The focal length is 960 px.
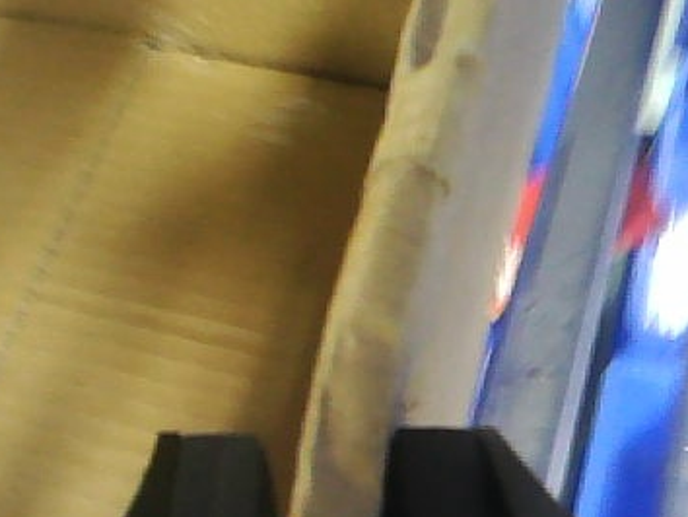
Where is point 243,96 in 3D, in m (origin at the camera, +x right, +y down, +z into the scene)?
(-0.038, -0.061, 0.358)

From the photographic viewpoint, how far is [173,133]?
0.35 m

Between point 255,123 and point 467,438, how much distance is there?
25.8 cm

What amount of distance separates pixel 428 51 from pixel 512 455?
0.05m

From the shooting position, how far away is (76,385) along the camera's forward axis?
30.7 centimetres

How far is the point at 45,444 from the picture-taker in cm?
30.0

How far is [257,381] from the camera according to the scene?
11.98 inches

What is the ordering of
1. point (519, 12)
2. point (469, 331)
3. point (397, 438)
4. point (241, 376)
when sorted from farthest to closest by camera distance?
1. point (241, 376)
2. point (469, 331)
3. point (519, 12)
4. point (397, 438)

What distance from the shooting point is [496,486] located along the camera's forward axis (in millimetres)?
99

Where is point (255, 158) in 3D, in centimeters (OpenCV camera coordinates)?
(-3.2, -3.6, 34.5)

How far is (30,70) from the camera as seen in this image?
0.37m

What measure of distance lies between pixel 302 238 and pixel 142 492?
23.4 centimetres

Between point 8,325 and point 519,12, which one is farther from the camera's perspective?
point 8,325

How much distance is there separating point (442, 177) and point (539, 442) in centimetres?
27.8

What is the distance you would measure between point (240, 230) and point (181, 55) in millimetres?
82

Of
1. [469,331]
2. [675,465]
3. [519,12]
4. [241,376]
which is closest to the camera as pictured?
[519,12]

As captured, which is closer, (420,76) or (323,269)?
(420,76)

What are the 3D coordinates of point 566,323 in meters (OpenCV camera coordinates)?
(0.091, 0.026, 0.396)

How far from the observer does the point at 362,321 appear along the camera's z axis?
103 mm

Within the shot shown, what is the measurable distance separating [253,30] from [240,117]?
3.2cm

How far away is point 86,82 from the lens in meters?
0.36

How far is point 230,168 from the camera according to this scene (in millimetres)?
343
